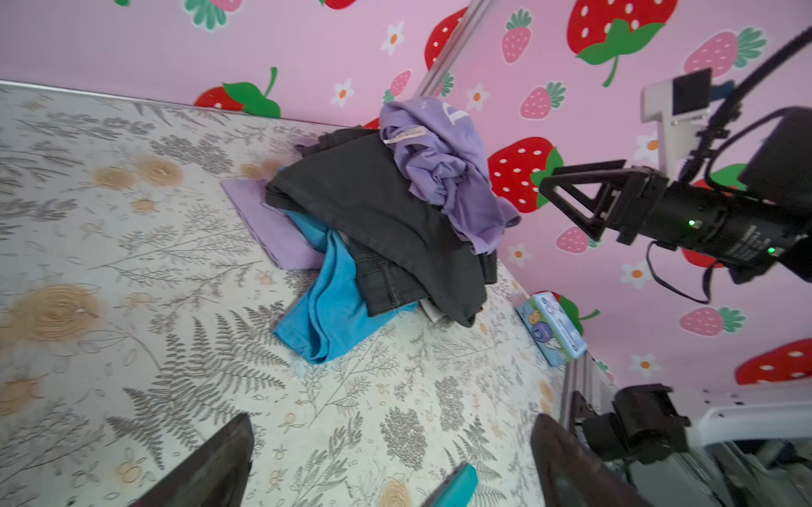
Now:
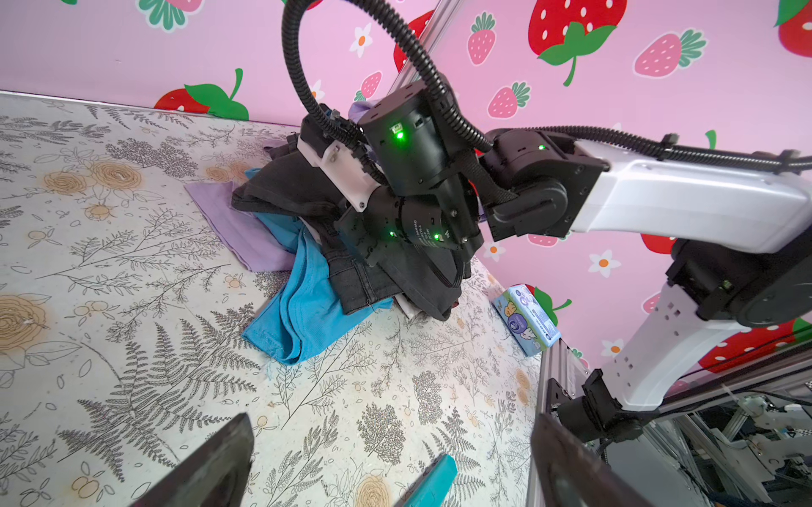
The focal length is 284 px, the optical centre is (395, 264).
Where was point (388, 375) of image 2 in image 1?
[410, 379]
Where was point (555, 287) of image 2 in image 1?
[582, 297]
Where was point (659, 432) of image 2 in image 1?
[689, 454]
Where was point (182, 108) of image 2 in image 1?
[219, 105]
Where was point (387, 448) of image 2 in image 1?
[409, 452]
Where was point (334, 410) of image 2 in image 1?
[358, 412]
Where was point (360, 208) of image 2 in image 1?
moved
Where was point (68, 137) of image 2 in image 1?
[117, 133]
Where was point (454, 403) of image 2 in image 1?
[476, 411]
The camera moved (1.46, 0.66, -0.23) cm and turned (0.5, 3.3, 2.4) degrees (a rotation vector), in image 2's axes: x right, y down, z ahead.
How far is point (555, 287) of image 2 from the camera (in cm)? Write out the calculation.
Same point in image 1: (582, 297)
Lens distortion: small
With the camera's turn undone = (582, 297) rotated by (-0.5, -3.3, -2.4) degrees = (561, 291)
Disparity in x = 561 - 555 = 6 px, too small to triangulate
Depth ≈ 74.2 cm
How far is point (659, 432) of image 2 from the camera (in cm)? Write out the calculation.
Same point in image 1: (689, 454)
Lens distortion: small, but non-square pixels can throw off triangulation
Depth ≈ 78.7 cm
